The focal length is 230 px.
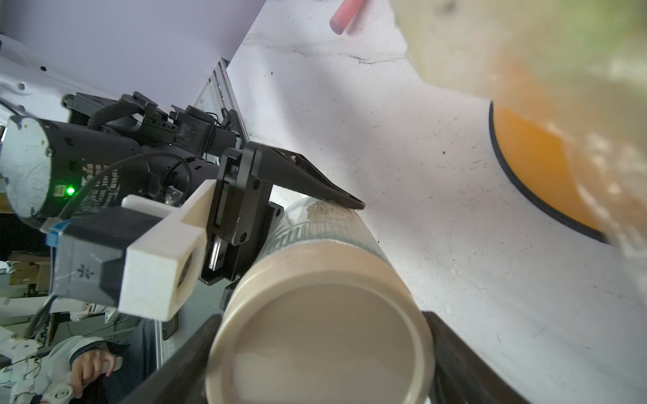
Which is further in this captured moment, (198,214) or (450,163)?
(450,163)

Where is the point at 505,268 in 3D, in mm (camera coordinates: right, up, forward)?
(175, -62, 212)

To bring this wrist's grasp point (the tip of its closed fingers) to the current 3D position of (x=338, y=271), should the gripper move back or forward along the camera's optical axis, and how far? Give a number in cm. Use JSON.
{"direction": "back", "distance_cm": 2.0}

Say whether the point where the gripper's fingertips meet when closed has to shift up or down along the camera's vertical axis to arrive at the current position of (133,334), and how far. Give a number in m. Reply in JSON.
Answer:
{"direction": "down", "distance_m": 0.420}

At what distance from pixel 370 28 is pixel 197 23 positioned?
49.7 cm

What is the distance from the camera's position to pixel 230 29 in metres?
0.622

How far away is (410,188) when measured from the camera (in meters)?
0.276

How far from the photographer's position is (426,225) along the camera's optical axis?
0.260m

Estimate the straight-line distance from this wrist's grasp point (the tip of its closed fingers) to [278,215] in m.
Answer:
0.129

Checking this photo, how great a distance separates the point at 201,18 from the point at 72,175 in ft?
2.058

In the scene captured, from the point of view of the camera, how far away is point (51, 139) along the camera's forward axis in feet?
0.439

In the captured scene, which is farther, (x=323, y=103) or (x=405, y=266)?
(x=323, y=103)

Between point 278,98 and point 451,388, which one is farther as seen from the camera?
point 278,98

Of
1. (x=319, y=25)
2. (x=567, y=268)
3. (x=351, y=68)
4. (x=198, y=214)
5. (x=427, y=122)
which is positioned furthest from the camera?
(x=319, y=25)

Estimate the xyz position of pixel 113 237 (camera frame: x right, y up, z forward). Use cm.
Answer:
(-8.1, -1.5, 8.9)

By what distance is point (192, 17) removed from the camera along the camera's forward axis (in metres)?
0.572

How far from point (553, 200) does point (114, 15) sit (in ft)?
2.745

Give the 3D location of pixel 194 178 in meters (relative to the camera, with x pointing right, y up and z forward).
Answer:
(-0.103, 0.015, 0.188)

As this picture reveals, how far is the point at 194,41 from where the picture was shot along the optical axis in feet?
2.023

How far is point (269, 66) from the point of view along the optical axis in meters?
0.505

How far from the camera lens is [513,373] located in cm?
19.9

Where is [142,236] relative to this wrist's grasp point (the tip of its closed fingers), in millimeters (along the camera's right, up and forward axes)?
(-75, 35, 0)

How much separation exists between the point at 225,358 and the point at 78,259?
2.68 inches

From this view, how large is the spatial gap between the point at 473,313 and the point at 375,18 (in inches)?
15.14

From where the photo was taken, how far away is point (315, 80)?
0.406 meters

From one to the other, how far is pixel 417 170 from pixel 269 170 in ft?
0.642

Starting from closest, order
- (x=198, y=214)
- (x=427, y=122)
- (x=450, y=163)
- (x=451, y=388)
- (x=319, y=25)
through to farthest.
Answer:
(x=451, y=388) < (x=198, y=214) < (x=450, y=163) < (x=427, y=122) < (x=319, y=25)
